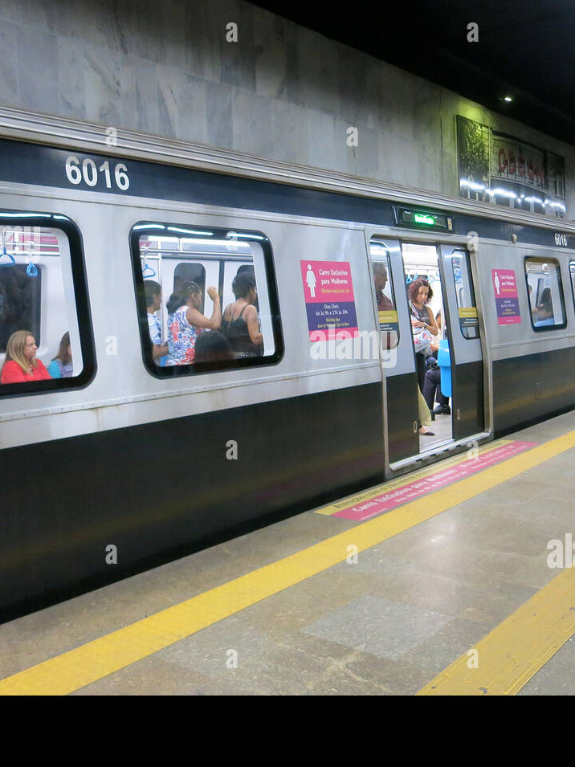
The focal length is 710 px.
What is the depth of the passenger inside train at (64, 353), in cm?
363.7
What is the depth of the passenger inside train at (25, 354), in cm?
345.3
